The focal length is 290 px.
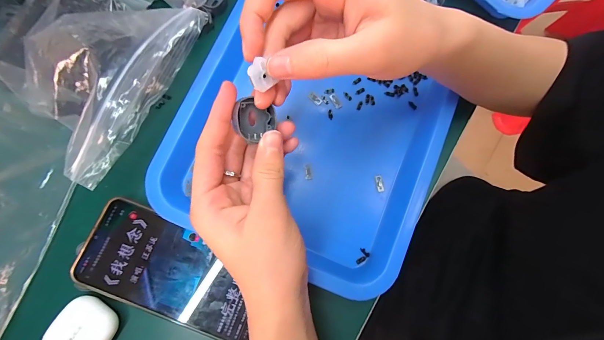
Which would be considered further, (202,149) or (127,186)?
(127,186)

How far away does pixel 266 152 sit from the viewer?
177 millimetres

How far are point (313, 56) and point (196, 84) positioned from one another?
15.4cm

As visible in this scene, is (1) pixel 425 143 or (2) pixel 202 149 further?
(1) pixel 425 143

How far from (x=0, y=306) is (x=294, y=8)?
1.090 ft

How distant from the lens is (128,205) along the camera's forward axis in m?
0.26

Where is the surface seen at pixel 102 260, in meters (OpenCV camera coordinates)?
(-0.167, 0.075, 0.245)

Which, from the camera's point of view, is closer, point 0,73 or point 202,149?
point 202,149

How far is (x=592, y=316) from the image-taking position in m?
0.18

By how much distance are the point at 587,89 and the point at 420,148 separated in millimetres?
136

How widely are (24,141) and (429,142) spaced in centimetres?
38.4

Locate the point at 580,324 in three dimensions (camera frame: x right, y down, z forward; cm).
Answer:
(17.5, 9.7, 18.5)

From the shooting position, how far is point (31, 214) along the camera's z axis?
0.860ft

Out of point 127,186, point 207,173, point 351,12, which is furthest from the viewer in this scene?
point 127,186

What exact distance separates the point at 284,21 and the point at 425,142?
0.19 m

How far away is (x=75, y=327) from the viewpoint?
0.23 m

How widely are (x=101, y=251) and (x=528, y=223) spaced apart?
1.248ft

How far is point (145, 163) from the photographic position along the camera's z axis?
0.28 metres

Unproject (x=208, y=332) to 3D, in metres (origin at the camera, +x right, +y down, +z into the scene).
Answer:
(-0.077, 0.134, 0.242)

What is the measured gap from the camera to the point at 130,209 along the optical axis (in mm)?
255

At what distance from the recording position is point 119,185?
274mm

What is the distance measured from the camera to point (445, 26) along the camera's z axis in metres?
0.17

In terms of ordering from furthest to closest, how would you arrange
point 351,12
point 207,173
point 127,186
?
point 127,186 > point 207,173 > point 351,12
